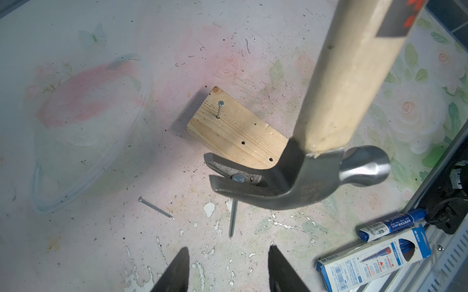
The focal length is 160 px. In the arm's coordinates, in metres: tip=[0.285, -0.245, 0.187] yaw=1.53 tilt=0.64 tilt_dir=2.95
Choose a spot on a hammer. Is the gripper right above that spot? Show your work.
Hammer: at (371, 24)
Going straight down, the gripper lands at: (216, 207)
Gap right in the image ≈ 0.058 m
Gap up in the image ≈ 0.099 m
Image right, in the arm's axes = (cos(yaw), sin(yaw)) = (cos(1.53), sin(1.53)) = (0.041, 0.999)
Image up, in the arm's axes = (-sin(yaw), cos(yaw)) = (-0.999, 0.041)
Move = gap right * image right + gap up * image up = 0.058 * (0.041, 0.999) + 0.099 * (-0.999, 0.041) = (-0.097, 0.062) m
New position = tip + move = (0.285, -0.245) + (-0.097, 0.062) = (0.188, -0.183) m
Length of the move = sqrt((-0.097)^2 + 0.062^2) = 0.115 m
Lined up (within 0.02 m)? 0.115 >= 0.02, so no
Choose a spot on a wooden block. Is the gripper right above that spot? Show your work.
Wooden block: at (238, 136)
Going straight down, the gripper lands at: (216, 207)
Gap right in the image ≈ 0.029 m
Gap up in the image ≈ 0.101 m
Image right, in the arm's axes = (cos(yaw), sin(yaw)) = (cos(1.53), sin(1.53)) = (0.041, 0.999)
Image up, in the arm's axes = (-sin(yaw), cos(yaw)) = (-0.999, 0.041)
Move = gap right * image right + gap up * image up = 0.029 * (0.041, 0.999) + 0.101 * (-0.999, 0.041) = (-0.100, 0.033) m
New position = tip + move = (0.285, -0.245) + (-0.100, 0.033) = (0.185, -0.212) m
Length of the move = sqrt((-0.100)^2 + 0.033^2) = 0.105 m
Lined up (within 0.02 m)? 0.105 >= 0.02, so no
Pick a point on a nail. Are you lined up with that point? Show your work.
Nail: at (220, 102)
Going straight down, the gripper lands at: (216, 207)
Gap right in the image ≈ 0.001 m
Gap up in the image ≈ 0.146 m
Image right, in the arm's axes = (cos(yaw), sin(yaw)) = (cos(1.53), sin(1.53)) = (0.041, 0.999)
Image up, in the arm's axes = (-sin(yaw), cos(yaw)) = (-0.999, 0.041)
Move = gap right * image right + gap up * image up = 0.001 * (0.041, 0.999) + 0.146 * (-0.999, 0.041) = (-0.146, 0.007) m
New position = tip + move = (0.285, -0.245) + (-0.146, 0.007) = (0.139, -0.238) m
Length of the move = sqrt((-0.146)^2 + 0.007^2) = 0.146 m
Lined up (within 0.02 m)? 0.146 >= 0.02, so no
